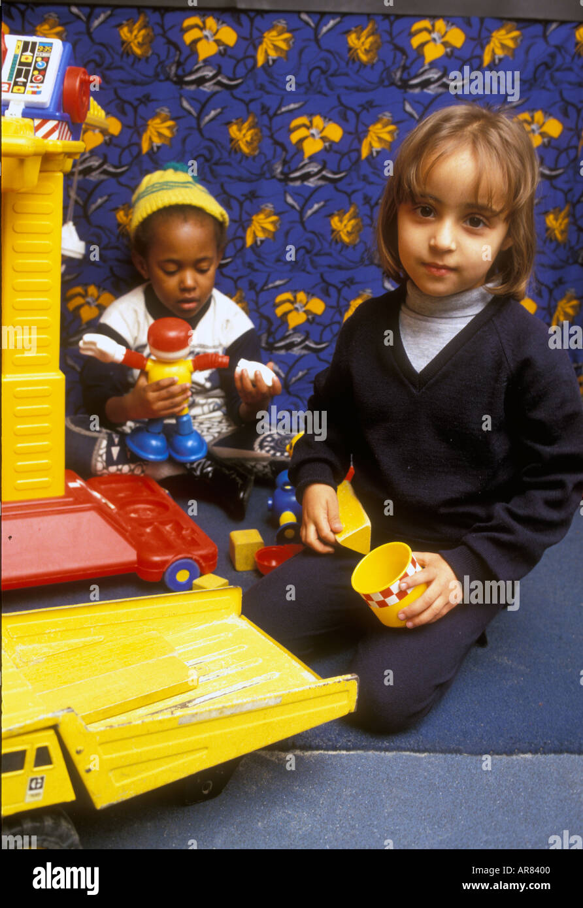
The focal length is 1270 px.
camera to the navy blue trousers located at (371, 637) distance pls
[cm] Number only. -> 198
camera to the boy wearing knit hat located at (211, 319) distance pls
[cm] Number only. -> 276
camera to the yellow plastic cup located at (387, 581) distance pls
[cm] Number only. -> 195
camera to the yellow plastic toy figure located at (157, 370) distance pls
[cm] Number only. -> 243
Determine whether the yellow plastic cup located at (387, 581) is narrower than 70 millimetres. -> no
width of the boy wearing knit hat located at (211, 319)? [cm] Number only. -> 34
